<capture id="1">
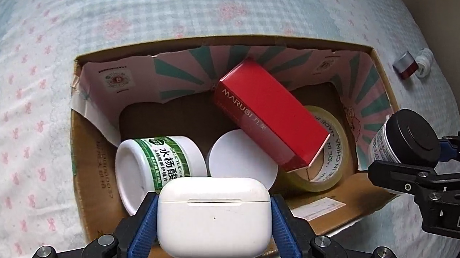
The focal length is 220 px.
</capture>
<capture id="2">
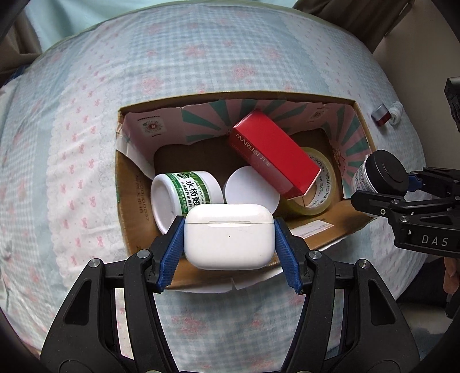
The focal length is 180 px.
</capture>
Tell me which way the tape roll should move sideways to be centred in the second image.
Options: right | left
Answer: left
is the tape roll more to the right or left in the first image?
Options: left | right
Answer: right
